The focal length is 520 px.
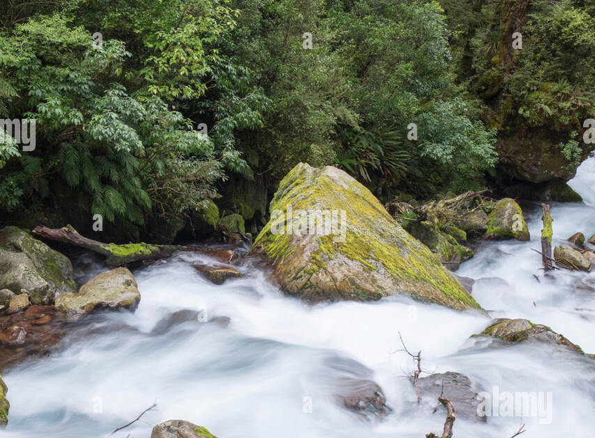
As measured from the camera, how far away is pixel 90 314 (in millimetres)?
8030

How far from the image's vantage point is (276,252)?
9.12 metres

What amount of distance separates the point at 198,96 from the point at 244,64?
4.41ft

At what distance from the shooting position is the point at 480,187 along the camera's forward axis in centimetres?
1681

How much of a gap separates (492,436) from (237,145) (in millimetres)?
9640

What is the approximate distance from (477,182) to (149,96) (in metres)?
10.9

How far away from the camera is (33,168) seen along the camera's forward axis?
932cm

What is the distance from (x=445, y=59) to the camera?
16.5 metres

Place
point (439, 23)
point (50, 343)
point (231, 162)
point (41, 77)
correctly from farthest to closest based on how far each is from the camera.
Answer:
1. point (439, 23)
2. point (231, 162)
3. point (41, 77)
4. point (50, 343)

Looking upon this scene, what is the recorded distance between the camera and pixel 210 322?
808cm

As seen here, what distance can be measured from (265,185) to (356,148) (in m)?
3.06

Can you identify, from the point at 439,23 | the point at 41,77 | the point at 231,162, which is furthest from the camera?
the point at 439,23

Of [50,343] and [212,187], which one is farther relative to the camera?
[212,187]

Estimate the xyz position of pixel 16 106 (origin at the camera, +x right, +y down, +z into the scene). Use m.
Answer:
(-4.89, -1.94, 9.29)

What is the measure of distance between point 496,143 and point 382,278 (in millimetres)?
10307

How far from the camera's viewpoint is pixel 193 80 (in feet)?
36.3

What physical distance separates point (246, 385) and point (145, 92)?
6400 millimetres

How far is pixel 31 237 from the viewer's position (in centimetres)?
901

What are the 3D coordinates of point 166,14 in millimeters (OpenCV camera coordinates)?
(-2494, -3890, 10264)

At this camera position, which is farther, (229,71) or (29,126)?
(229,71)

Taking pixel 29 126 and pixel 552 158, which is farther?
pixel 552 158

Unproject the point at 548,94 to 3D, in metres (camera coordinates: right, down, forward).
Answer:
(7.69, -3.77, 15.97)

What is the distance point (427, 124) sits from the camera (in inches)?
601
